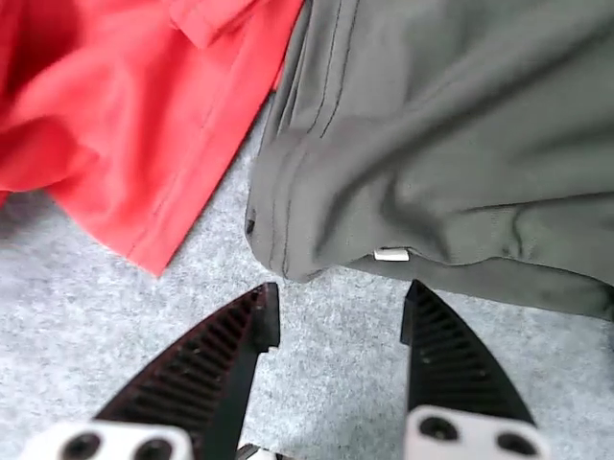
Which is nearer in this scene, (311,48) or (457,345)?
(457,345)

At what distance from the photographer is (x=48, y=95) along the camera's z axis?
15.9 cm

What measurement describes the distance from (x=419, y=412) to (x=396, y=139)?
12.5 centimetres

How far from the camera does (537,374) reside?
248 millimetres

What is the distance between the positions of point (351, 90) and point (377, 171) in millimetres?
35

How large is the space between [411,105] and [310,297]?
0.11 m

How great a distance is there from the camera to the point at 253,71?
0.17 m

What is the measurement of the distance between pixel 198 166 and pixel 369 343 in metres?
0.13

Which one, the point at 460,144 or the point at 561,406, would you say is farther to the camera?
the point at 561,406

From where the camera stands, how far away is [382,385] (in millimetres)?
249

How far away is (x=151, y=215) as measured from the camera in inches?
7.89

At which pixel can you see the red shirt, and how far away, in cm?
[114, 106], 16.8 cm

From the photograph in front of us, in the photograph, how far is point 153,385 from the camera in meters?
0.09

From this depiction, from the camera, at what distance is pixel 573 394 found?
253 mm

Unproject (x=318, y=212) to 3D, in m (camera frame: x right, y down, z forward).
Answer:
(0.010, -0.005, 0.185)

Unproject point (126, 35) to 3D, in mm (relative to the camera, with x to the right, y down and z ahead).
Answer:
(-59, -66, 154)

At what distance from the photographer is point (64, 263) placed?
0.22 meters
